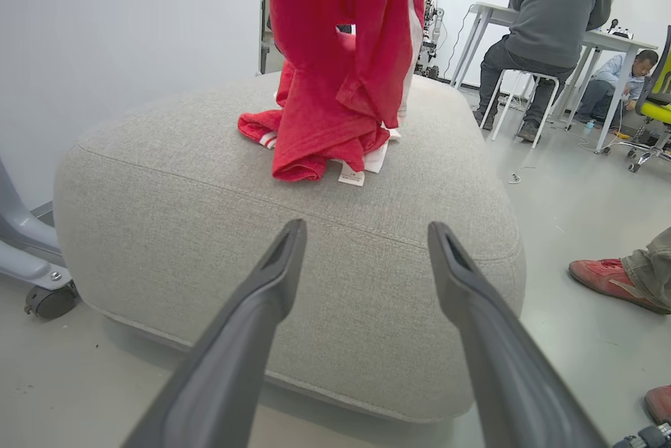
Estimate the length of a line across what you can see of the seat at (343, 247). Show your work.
True size ≈ 52.3 cm
Endpoints: (57, 236), (525, 255)
Size in pixels = √((525 − 57)² + (255 − 236)²) = 468 px
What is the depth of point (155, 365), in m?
0.449
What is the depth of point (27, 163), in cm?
52.8
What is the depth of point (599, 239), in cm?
107.3
